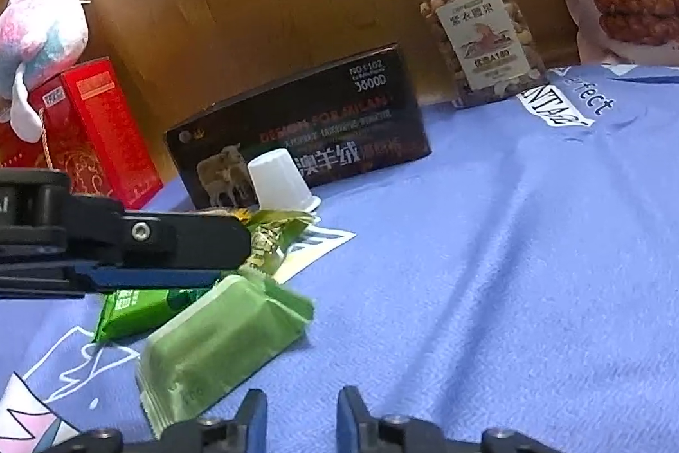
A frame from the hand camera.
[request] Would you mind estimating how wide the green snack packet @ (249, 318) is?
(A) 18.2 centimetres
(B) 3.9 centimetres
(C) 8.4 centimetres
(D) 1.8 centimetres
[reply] (B)
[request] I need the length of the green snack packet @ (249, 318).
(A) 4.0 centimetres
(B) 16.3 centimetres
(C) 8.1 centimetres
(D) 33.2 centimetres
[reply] (C)
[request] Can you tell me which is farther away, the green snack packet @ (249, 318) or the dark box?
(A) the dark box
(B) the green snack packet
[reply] (A)
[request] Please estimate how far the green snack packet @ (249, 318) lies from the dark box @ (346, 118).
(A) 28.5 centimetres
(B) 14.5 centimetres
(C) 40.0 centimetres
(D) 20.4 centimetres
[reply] (D)
